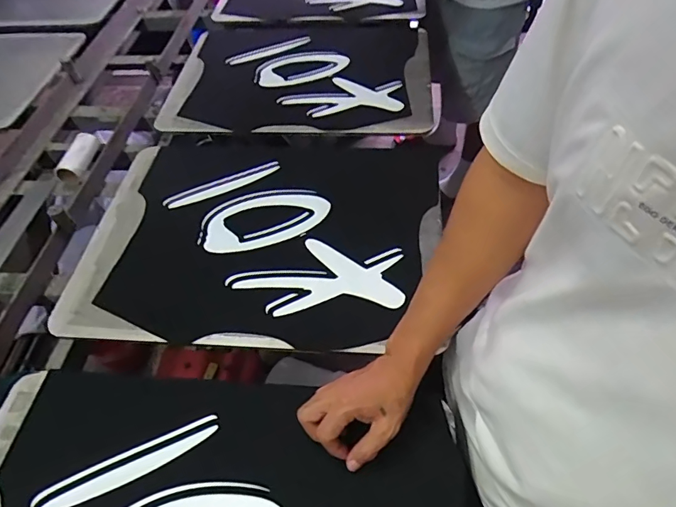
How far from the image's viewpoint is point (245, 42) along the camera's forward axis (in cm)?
106.0

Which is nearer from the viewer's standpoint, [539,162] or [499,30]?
[539,162]

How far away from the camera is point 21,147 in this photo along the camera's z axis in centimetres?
88.7

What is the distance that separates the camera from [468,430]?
0.549m

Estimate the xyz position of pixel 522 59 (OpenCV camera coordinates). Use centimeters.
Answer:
(14.6, -15.4, 36.4)

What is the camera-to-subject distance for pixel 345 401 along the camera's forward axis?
48.8cm

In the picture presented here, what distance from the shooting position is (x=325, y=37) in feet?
3.462

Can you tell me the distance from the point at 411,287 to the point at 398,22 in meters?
0.840

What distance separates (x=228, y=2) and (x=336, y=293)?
0.962 metres

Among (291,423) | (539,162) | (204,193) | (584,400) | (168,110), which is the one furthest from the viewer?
(168,110)

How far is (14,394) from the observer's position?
1.911 feet

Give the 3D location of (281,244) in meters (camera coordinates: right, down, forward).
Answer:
(-0.087, -0.014, 0.712)

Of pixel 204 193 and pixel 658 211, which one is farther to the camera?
pixel 204 193

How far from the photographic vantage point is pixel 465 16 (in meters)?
1.230

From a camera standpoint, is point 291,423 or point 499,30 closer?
point 291,423

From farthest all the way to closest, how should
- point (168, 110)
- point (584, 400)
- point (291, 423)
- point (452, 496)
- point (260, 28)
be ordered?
point (260, 28) → point (168, 110) → point (291, 423) → point (452, 496) → point (584, 400)

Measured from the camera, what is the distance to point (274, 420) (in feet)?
1.805

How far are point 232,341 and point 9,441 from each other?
0.925 feet

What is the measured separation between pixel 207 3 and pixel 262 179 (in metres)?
0.749

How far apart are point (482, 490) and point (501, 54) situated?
1141 mm

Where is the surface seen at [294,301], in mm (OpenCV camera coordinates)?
(-61, 67, 638)

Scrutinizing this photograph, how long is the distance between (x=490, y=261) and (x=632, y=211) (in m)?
0.217

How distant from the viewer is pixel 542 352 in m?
0.329
